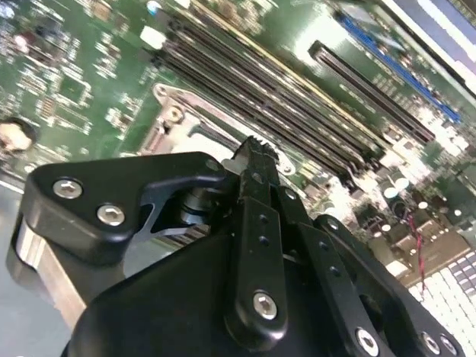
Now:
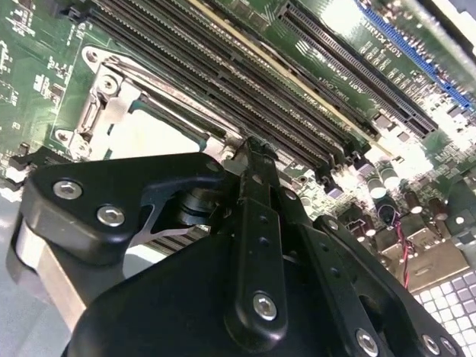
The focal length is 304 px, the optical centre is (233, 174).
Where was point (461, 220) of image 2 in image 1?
[459, 212]
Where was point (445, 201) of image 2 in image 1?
[444, 198]
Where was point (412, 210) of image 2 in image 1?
[419, 206]
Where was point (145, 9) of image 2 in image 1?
[208, 55]
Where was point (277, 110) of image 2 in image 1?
[309, 128]
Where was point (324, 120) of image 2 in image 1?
[346, 135]
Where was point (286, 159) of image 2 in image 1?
[314, 168]
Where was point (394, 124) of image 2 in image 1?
[401, 136]
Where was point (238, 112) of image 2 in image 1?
[279, 132]
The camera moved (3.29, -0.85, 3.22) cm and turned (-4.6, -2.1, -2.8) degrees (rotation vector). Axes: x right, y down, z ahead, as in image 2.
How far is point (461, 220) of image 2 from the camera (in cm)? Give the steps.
In image 1: (459, 212)
Lens distortion: small
With the camera's turn undone = (459, 212) rotated by (4.6, 2.1, 2.8) degrees = (473, 200)
Parallax in y = 200 - 220 = -20 px
Pixels from centre = 200 - 174 = 26 px
Depth = (focal length · move down - pixels from centre · move ahead) / parallax = (304 · (-0.85) - 26 · 3.22) / (-20) = (-258.4 - 83.72) / (-20) = -342.12 / (-20) = 17.1 cm
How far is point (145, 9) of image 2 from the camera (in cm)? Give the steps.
In image 1: (208, 55)
Lens distortion: small
With the camera's turn undone = (208, 55) rotated by (4.6, 2.1, 2.8) degrees = (225, 25)
Parallax in x = 225 - 145 = 80 px
Pixels from centre = 225 - 233 = -8 px
Depth = (focal length · move right - pixels from centre · move ahead) / parallax = (304 · 3.29 - (-8) · 3.22) / 80 = (1000.16 - (-25.76)) / 80 = 1025.92 / 80 = 12.8 cm
